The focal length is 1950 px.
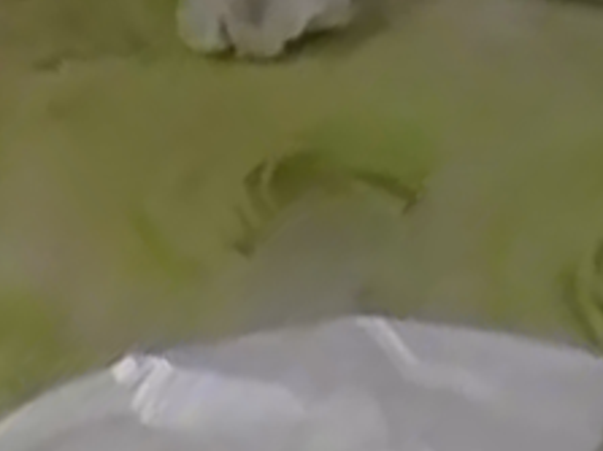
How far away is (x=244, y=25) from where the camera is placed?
738mm

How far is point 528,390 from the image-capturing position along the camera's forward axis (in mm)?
589

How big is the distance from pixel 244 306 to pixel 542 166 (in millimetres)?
130

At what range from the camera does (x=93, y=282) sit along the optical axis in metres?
0.64

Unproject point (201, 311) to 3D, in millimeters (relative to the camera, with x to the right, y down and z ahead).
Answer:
(-32, 28, 629)

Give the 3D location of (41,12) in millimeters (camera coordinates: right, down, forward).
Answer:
(-102, -84, 772)

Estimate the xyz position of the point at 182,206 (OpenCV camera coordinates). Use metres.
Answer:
(-0.041, -0.007, 0.676)

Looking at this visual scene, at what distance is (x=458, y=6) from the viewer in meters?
0.77

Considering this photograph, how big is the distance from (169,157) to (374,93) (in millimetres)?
83

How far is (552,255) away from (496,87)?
9.7 cm

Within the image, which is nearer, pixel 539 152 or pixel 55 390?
pixel 55 390

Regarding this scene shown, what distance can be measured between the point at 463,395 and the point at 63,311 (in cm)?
13.3

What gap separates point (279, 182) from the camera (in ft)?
2.25

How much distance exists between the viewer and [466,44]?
29.40 inches

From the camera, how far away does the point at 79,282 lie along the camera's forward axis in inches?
25.16

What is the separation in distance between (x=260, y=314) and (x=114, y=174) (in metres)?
0.10

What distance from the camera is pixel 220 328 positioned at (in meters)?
0.62

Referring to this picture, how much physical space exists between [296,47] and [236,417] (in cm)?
20.2

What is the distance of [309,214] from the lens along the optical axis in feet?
2.19
